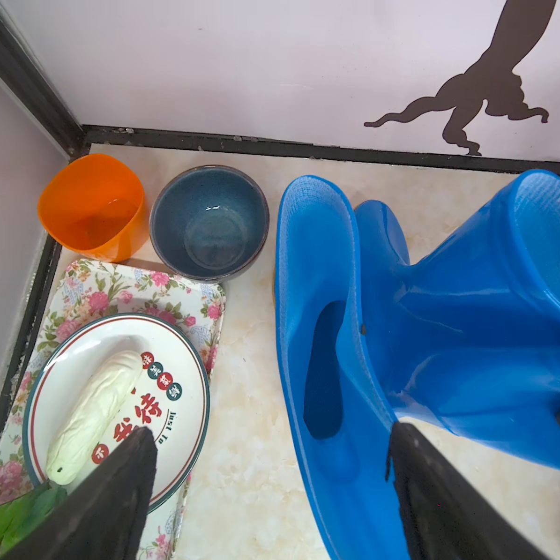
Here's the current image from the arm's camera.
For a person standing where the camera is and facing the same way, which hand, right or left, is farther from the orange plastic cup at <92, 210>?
Right
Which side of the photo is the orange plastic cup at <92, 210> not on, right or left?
Right
